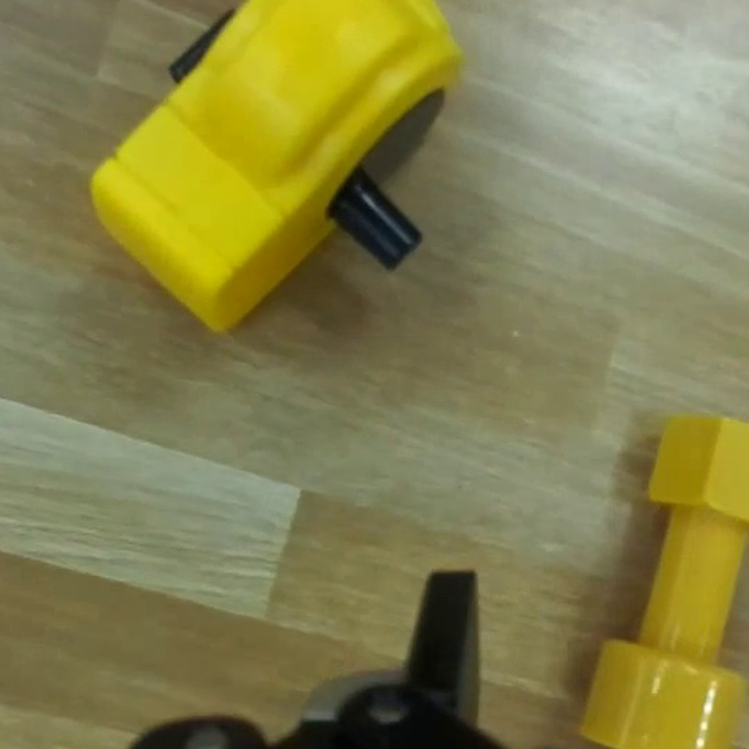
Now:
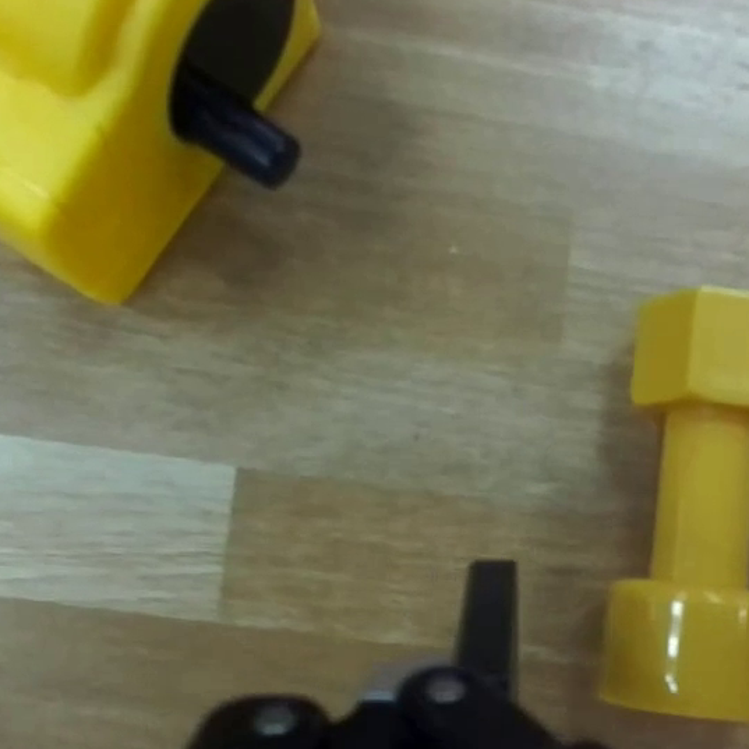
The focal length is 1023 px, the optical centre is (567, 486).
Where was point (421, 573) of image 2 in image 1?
hidden
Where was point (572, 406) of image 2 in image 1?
[591, 483]
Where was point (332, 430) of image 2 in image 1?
[389, 470]
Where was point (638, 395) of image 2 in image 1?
[656, 492]
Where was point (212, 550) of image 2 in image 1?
[268, 558]
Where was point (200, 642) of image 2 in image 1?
[246, 635]
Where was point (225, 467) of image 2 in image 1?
[292, 488]
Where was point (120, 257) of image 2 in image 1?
[247, 301]
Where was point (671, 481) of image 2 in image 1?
[671, 566]
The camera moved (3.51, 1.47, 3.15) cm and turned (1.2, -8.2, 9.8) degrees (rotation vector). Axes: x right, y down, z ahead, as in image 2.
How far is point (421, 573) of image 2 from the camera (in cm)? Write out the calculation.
Match in image 1: hidden, so can't triangulate
Depth ≈ 17.8 cm
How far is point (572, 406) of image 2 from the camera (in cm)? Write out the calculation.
Match in image 1: (591, 483)
Lens distortion: small
Without the rotation = (591, 483) rotated by (-1.2, 8.2, -9.8) degrees = (739, 488)
Disparity in x = 739 - 572 = 167 px
Pixels from centre = 739 - 567 = 172 px
Depth = (focal length · move right - pixels from centre · move ahead) / disparity = (1023 · 3.51 - 172 · 3.15) / 167 = (3590.73 - 541.8) / 167 = 3048.93 / 167 = 18.3 cm
